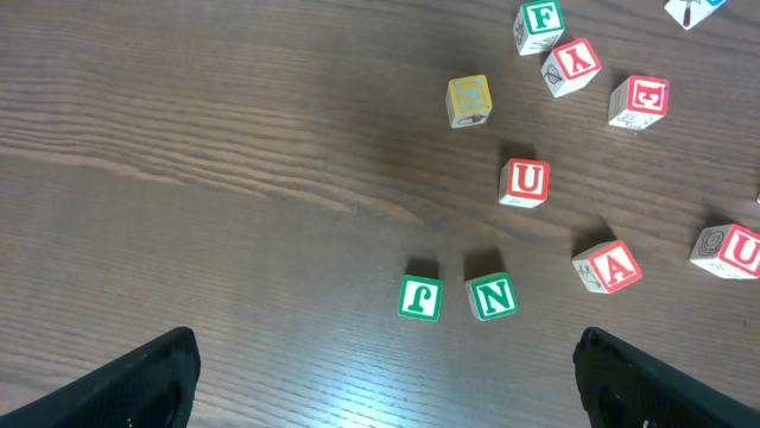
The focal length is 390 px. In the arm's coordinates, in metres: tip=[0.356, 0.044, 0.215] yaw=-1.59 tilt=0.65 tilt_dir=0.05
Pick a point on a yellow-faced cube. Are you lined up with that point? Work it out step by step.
Yellow-faced cube: pixel (468, 95)
Spot straight below the gripper: (394, 308)
Offset right in the picture: about 0.060 m
Offset up in the picture: about 0.169 m
Picture right, in the arm's axes = (cos(yaw), sin(yaw)) = (cos(-1.59), sin(-1.59)) = (-0.019, -1.000)
Picture up, in the arm's axes = (-sin(yaw), cos(yaw)) = (1.000, -0.019)
Move = offset right * picture right + offset up * picture up = 0.060 * (-0.019, -1.000) + 0.169 * (1.000, -0.019) = (0.168, -0.063) m
Target = tip + move = (0.356, 0.044) + (0.168, -0.063) = (0.524, -0.019) m
Distance to move = sqrt(0.168^2 + (-0.063)^2) = 0.179 m
Lined up (within 0.02 m)? 0.179 >= 0.02, so no
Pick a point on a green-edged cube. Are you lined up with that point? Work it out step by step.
Green-edged cube: pixel (420, 297)
Spot straight below the gripper: (394, 308)
Offset right in the picture: about 0.020 m
Offset up in the picture: about 0.009 m
Picture right, in the arm's axes = (cos(yaw), sin(yaw)) = (cos(-1.59), sin(-1.59)) = (-0.019, -1.000)
Picture up, in the arm's axes = (-sin(yaw), cos(yaw)) = (1.000, -0.019)
Move = offset right * picture right + offset up * picture up = 0.020 * (-0.019, -1.000) + 0.009 * (1.000, -0.019) = (0.009, -0.020) m
Target = tip + move = (0.356, 0.044) + (0.009, -0.020) = (0.365, 0.024) m
Distance to move = sqrt(0.009^2 + (-0.020)^2) = 0.022 m
Lined up (within 0.02 m)? 0.022 >= 0.02, so no
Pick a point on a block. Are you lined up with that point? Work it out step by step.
Block: pixel (539, 21)
Spot straight below the gripper: (394, 308)
Offset right in the picture: about 0.121 m
Offset up in the picture: about 0.234 m
Picture right, in the arm's axes = (cos(yaw), sin(yaw)) = (cos(-1.59), sin(-1.59)) = (-0.019, -1.000)
Picture up, in the arm's axes = (-sin(yaw), cos(yaw)) = (1.000, -0.019)
Move = offset right * picture right + offset up * picture up = 0.121 * (-0.019, -1.000) + 0.234 * (1.000, -0.019) = (0.232, -0.125) m
Target = tip + move = (0.356, 0.044) + (0.232, -0.125) = (0.588, -0.081) m
Distance to move = sqrt(0.232^2 + (-0.125)^2) = 0.264 m
Lined up (within 0.02 m)? 0.264 >= 0.02, so no
